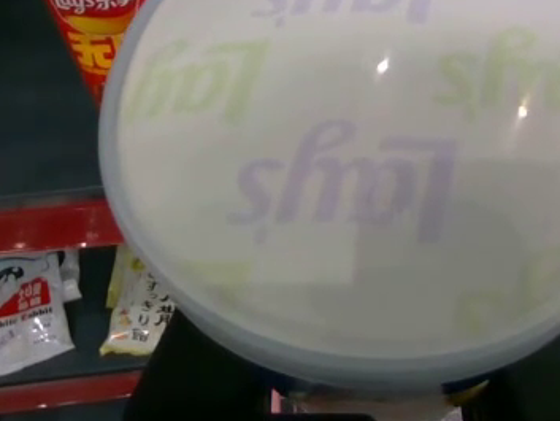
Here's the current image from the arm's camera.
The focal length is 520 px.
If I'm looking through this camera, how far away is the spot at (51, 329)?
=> Approximately 78.1 cm
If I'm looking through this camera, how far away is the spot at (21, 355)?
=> Approximately 77.4 cm
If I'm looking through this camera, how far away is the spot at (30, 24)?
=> Approximately 54.9 cm
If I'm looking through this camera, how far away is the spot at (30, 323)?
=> Approximately 78.1 cm
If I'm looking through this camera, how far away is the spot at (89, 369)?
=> Approximately 76.9 cm
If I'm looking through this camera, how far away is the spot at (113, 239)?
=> Approximately 42.1 cm
